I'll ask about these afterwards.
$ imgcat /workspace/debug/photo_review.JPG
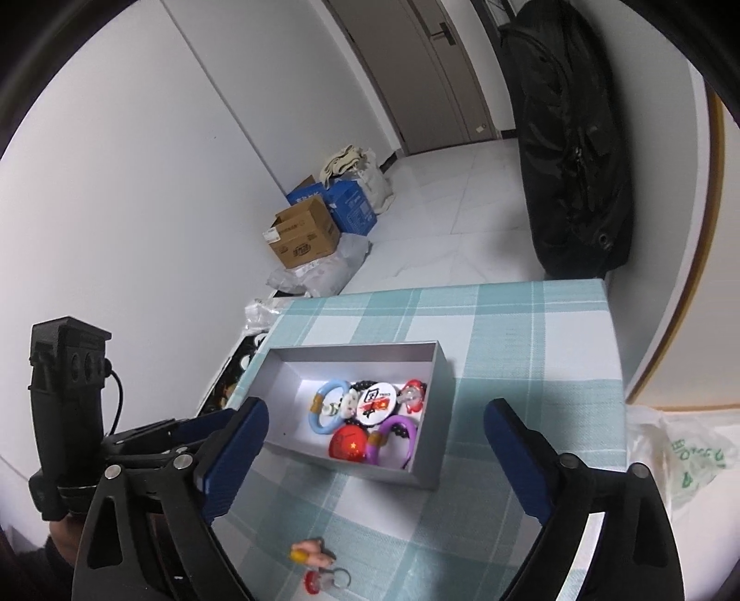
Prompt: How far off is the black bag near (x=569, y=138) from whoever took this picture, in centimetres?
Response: 21.9 centimetres

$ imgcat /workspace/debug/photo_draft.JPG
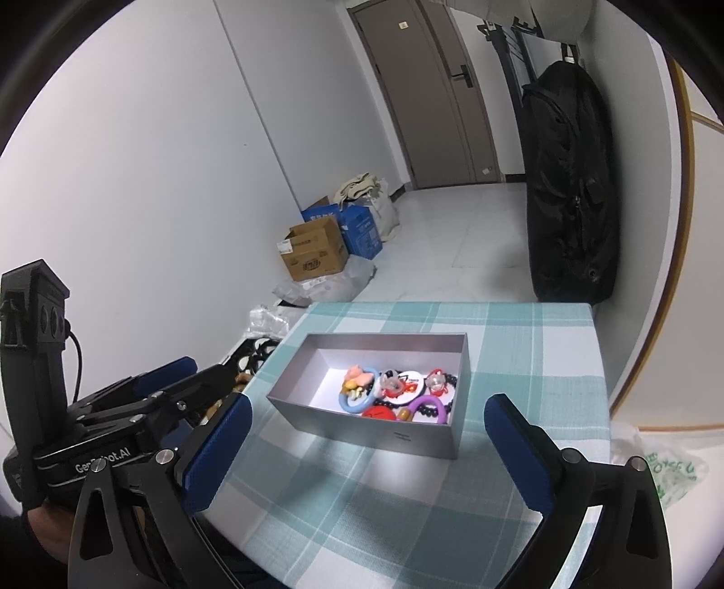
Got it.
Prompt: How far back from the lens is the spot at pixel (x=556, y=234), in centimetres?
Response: 36.1 centimetres

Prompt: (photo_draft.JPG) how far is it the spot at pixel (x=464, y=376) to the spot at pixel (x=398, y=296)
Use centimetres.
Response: 97.0 centimetres

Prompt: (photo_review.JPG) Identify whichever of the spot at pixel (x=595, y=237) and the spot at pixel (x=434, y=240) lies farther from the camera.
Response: the spot at pixel (x=434, y=240)

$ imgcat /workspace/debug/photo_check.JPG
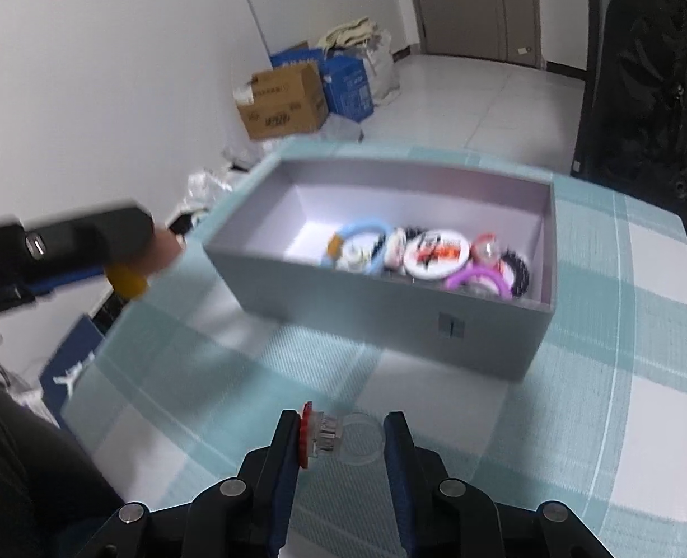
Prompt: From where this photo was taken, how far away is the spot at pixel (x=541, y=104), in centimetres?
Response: 131.3 centimetres

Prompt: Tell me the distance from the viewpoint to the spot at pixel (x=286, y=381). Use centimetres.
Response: 18.7 centimetres

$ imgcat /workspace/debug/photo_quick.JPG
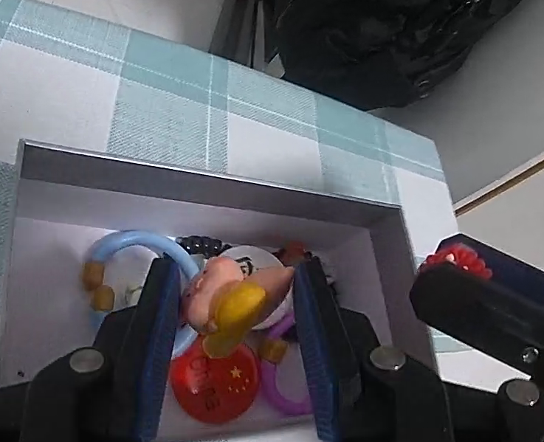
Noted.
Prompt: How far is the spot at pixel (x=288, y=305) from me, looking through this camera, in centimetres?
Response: 22.0 centimetres

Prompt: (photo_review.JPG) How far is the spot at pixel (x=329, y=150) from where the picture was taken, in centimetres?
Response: 156.1 centimetres

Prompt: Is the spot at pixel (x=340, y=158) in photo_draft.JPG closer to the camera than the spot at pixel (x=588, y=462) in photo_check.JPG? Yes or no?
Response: no

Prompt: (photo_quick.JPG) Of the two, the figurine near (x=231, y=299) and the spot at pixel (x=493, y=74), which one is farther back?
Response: the spot at pixel (x=493, y=74)

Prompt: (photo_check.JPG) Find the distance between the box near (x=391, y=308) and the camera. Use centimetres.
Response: 15.5 centimetres

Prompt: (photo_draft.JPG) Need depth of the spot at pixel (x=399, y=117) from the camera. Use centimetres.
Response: 202.8 centimetres

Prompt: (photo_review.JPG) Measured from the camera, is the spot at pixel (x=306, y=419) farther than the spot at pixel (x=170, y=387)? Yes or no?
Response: no

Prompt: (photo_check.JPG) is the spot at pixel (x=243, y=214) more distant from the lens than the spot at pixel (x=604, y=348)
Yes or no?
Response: yes

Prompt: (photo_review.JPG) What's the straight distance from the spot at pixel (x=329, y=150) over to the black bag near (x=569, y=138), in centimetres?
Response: 168.6 centimetres

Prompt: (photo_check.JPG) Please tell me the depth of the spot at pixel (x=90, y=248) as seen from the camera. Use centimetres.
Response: 8.0 centimetres

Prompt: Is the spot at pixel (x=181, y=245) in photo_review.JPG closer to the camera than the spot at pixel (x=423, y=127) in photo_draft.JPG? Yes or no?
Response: yes

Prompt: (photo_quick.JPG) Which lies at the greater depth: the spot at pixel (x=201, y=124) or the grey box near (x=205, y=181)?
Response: the spot at pixel (x=201, y=124)

